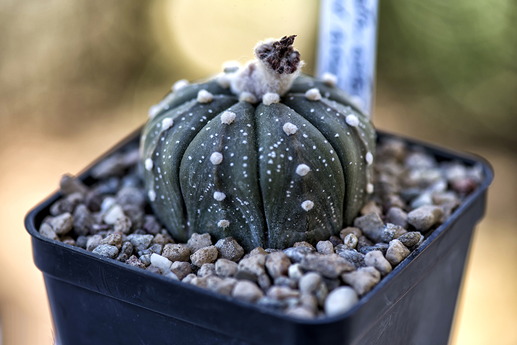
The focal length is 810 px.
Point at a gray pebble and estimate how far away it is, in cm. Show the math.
Position in the image: (326, 264)
Edges: (301, 261), (353, 267)
Span in pixels = √((353 - 301)² + (267 - 261)²) = 52 px
Actual span ≈ 1.0 cm
Distance from the camera = focal length · actual span / span in pixels = 810 · 1.0 / 52 = 15.6 cm
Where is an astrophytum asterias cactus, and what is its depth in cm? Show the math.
Position in the image: (257, 154)
Edges: (143, 160), (373, 146)
Span in pixels = √((373 - 143)² + (160 - 146)²) = 230 px
Actual span ≈ 5.1 cm
Distance from the camera = focal length · actual span / span in pixels = 810 · 5.1 / 230 = 18.0 cm
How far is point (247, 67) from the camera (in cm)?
18.5
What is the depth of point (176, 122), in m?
0.183
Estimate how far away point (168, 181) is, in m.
0.181
